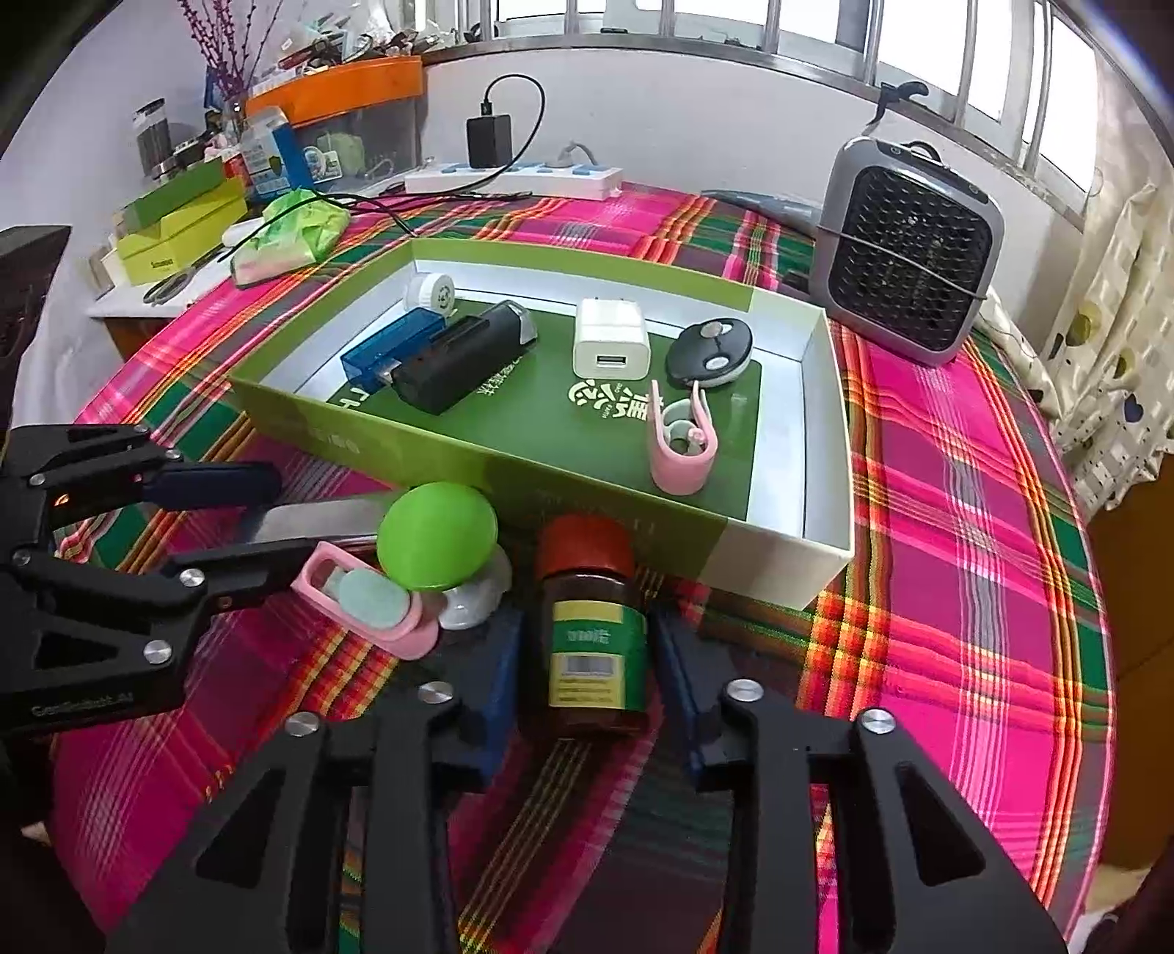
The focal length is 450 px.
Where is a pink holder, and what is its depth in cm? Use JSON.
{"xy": [679, 472], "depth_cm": 14.6}
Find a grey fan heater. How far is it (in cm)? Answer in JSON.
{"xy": [907, 240], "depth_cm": 17.9}
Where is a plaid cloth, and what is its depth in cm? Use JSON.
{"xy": [963, 617], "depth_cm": 12.4}
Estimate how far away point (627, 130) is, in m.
0.481
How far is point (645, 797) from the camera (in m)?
0.097
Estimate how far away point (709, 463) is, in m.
0.145
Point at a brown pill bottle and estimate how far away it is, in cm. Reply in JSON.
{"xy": [593, 630], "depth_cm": 9.6}
